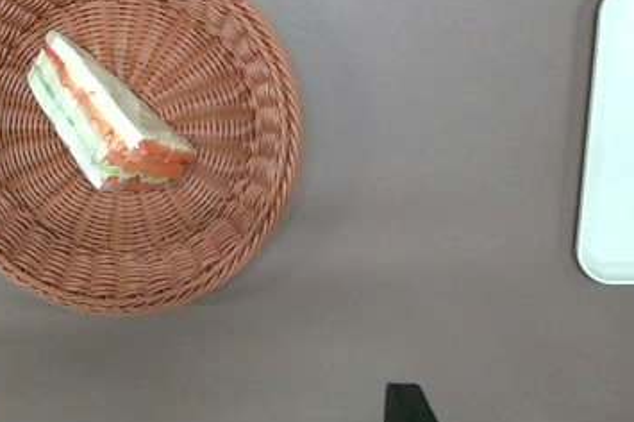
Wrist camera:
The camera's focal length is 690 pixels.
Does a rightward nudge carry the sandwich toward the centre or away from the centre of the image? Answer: toward the centre
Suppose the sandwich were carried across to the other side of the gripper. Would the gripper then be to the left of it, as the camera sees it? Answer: yes
